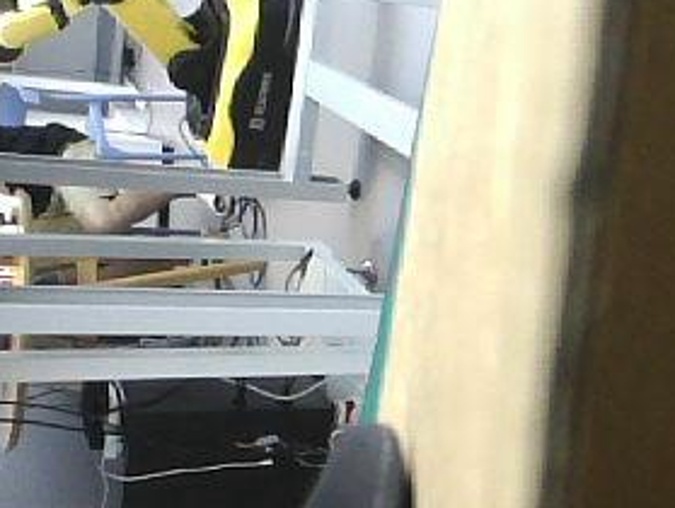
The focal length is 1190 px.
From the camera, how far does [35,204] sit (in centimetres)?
367.0

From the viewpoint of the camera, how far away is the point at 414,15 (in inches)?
105.79

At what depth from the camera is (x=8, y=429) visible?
3.61 metres

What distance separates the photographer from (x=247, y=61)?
10.945 ft

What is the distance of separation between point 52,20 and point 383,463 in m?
3.20

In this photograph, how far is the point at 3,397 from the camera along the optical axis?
135.88 inches

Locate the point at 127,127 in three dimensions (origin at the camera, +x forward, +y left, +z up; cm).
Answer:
(461.5, 80.2, 48.9)

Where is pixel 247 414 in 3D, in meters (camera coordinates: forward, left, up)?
(2.422, 0.177, -0.321)

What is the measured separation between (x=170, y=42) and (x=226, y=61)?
0.627ft

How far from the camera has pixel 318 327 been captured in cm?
208.1

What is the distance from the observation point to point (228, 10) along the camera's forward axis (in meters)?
3.48

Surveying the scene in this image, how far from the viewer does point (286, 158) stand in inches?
120.41

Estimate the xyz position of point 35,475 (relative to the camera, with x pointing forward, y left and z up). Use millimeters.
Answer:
(3461, 843, -618)

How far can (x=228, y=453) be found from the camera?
7.944 ft
